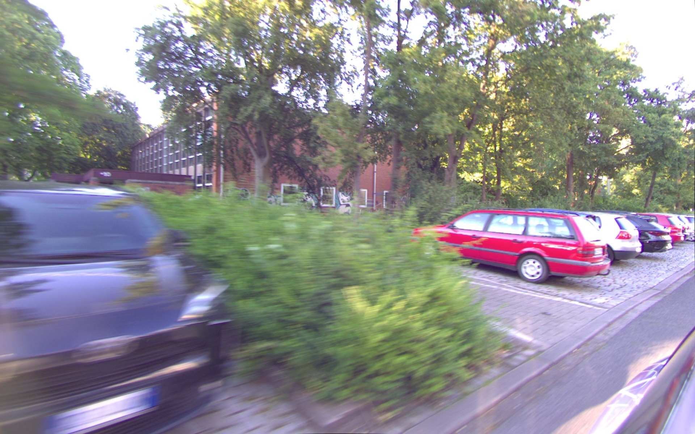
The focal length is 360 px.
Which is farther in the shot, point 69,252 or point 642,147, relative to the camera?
point 642,147

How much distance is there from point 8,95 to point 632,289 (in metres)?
11.6

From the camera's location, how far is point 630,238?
10.2 m

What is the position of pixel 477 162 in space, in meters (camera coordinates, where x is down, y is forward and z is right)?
(-1.87, 13.72, 5.16)

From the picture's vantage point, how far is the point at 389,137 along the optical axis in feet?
37.6

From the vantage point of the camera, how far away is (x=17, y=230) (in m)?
3.23

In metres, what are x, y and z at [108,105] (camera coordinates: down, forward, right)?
(-1.57, 5.45, -3.56)

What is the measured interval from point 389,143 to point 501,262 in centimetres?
597

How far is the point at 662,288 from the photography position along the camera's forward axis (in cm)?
756

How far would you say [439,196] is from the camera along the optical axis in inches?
517

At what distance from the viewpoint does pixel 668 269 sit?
395 inches

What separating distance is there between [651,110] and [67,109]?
90.5 feet

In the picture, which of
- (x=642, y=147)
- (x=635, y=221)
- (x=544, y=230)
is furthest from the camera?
(x=642, y=147)

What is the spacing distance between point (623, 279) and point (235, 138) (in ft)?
62.6

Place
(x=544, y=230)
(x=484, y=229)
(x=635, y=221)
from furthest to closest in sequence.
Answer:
(x=635, y=221) > (x=484, y=229) > (x=544, y=230)

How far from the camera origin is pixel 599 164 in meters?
20.7

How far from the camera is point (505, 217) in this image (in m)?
8.06

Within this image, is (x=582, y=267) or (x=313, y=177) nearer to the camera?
(x=582, y=267)

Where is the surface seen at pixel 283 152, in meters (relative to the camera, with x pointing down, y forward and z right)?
(-3.23, 19.91, -3.30)

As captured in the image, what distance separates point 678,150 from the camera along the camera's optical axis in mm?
20969

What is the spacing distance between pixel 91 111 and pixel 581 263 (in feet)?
28.5

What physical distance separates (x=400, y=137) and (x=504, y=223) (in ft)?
16.0

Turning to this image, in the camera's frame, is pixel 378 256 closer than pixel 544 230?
Yes
